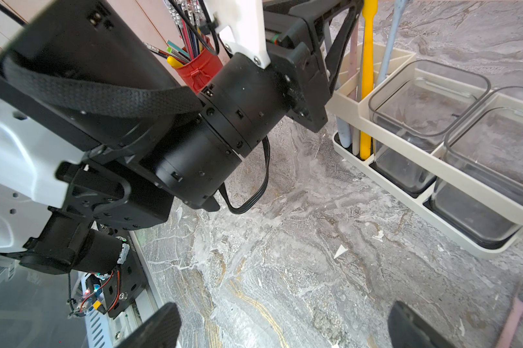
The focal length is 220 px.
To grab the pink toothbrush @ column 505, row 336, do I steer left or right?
right
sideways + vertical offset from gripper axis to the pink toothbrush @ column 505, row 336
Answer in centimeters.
right: 19.0 centimeters, then down: 10.1 centimeters
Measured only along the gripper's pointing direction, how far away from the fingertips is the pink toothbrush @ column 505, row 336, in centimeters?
5.5 centimeters
